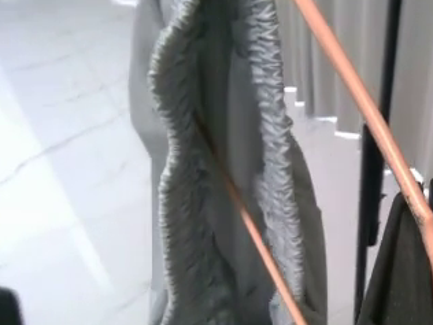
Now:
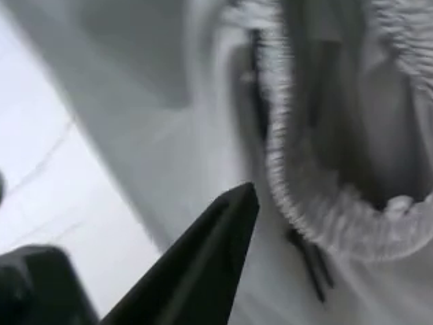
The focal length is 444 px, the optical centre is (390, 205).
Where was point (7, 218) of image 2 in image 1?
out of view
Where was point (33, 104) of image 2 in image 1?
out of view
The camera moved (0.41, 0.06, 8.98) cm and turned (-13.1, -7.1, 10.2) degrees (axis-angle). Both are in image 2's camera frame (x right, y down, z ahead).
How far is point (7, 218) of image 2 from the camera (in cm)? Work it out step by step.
Match in image 1: out of view, so can't triangulate
Depth by eye: about 143.2 cm
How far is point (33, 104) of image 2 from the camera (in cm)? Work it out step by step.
Match in image 1: out of view, so can't triangulate
Depth by eye: about 178.5 cm
